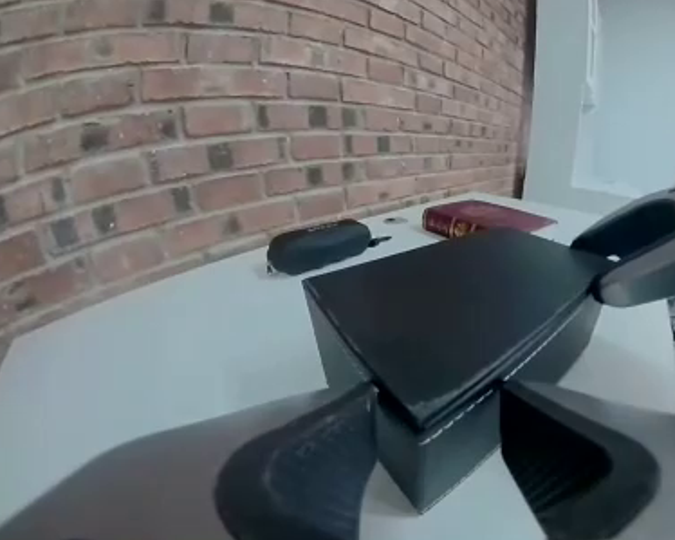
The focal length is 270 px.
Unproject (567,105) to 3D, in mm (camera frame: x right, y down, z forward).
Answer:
(967, -751, 778)

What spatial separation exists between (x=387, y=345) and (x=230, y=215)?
447mm

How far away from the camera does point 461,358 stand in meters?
0.107

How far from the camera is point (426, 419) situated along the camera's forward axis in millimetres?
95

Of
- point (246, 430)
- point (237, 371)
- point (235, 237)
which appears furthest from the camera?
point (235, 237)

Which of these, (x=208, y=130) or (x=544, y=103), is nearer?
(x=208, y=130)

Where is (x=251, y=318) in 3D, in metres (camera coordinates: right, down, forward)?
(-0.100, 0.056, 0.328)

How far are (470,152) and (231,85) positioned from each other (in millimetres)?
801

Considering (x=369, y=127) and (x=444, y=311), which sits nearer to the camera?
(x=444, y=311)

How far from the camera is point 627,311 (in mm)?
200

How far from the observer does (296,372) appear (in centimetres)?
24.2

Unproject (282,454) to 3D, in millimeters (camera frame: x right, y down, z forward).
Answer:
(-17, 48, 69)

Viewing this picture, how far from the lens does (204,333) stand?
0.314 meters

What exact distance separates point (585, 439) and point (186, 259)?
536 millimetres

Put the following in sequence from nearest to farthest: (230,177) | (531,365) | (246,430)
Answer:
(246,430), (531,365), (230,177)

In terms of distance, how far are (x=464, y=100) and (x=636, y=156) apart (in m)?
1.885

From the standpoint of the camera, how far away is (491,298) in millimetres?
129

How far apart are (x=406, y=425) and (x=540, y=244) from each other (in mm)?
176

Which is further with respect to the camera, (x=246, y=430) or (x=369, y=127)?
(x=369, y=127)

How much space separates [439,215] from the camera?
48.5 cm

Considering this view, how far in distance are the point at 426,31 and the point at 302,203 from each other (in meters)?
0.585

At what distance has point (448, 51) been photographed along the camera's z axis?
2.052 ft

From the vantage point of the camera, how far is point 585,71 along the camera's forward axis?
652mm
